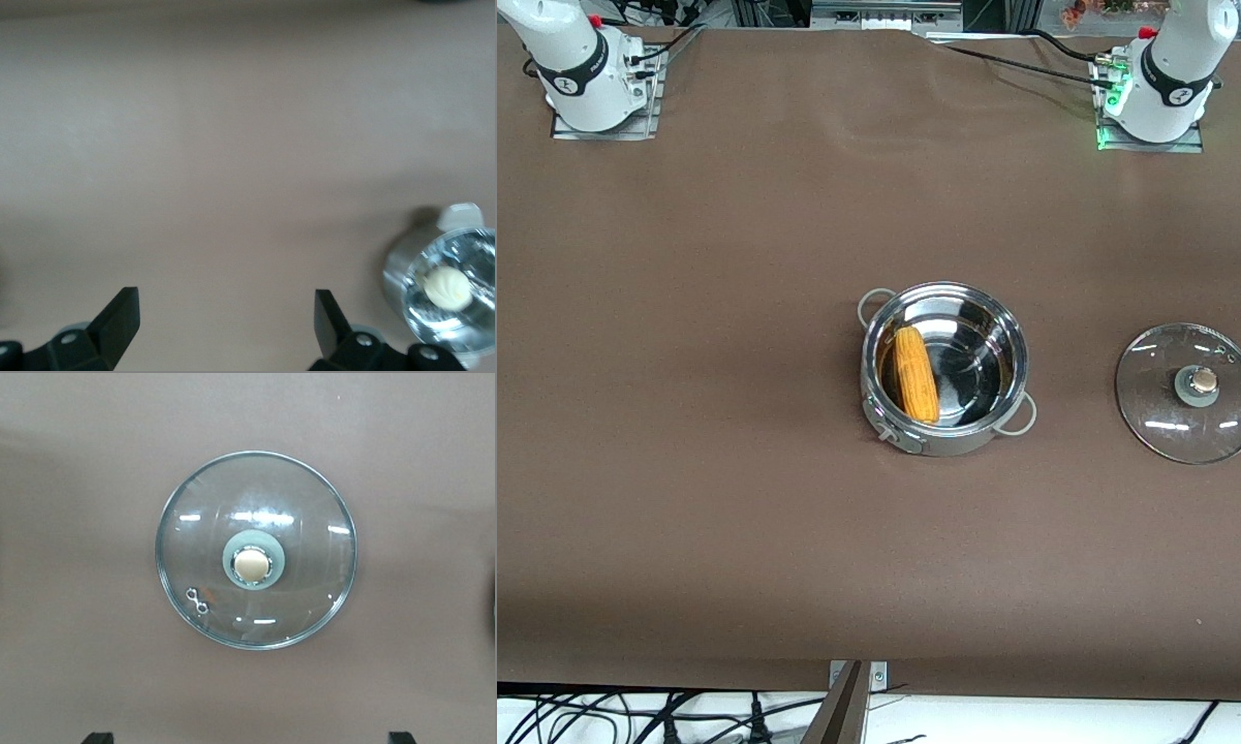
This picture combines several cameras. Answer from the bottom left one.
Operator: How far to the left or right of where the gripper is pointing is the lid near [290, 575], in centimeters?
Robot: 2.0 centimeters right
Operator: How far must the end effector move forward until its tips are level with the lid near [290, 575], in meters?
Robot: approx. 0.401 meters
